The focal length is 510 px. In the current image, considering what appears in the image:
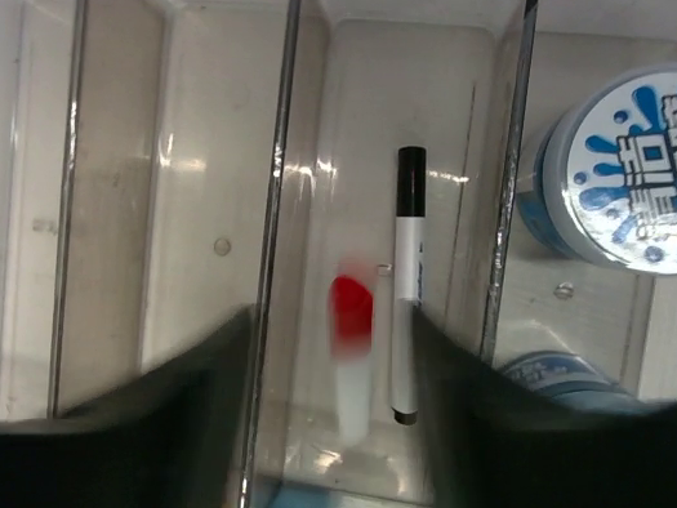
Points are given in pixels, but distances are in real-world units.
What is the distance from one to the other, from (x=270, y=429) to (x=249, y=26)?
186mm

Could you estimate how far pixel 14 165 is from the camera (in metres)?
0.26

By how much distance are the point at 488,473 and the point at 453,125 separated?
0.620 feet

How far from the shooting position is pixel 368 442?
24.0cm

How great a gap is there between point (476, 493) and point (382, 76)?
0.20 m

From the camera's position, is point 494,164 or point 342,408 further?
point 342,408

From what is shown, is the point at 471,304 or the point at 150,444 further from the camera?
the point at 471,304

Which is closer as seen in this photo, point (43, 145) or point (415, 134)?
point (415, 134)

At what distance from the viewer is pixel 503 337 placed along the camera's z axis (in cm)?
22.8

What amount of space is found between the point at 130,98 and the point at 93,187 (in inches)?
1.76

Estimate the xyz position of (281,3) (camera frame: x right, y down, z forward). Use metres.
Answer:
(-0.025, -0.112, 0.226)

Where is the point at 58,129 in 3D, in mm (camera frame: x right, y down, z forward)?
(-139, -62, 253)

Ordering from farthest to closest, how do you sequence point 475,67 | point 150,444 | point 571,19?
point 475,67, point 571,19, point 150,444

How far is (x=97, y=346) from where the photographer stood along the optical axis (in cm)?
22.0

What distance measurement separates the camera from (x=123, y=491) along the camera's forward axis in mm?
61

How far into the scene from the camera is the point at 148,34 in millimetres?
226

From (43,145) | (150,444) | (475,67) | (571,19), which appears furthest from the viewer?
(43,145)

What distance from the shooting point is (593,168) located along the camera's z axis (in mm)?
151

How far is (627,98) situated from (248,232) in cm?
16.3

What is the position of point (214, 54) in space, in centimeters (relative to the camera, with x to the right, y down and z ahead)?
(-5.8, -9.4, 23.9)

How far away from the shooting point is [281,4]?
0.744 feet

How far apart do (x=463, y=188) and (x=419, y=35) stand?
0.233 feet

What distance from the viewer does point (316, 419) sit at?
0.24 m
